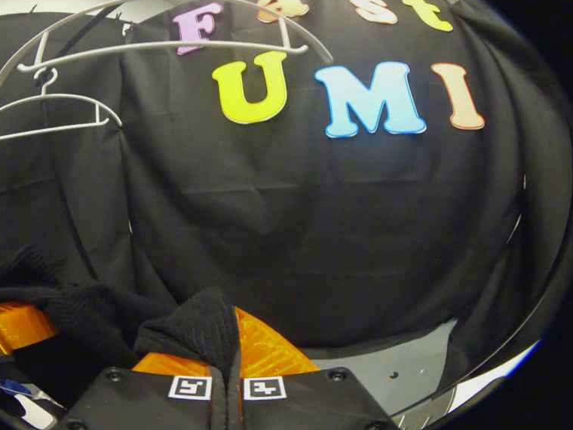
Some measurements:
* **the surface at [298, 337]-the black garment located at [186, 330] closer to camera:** the black garment located at [186, 330]
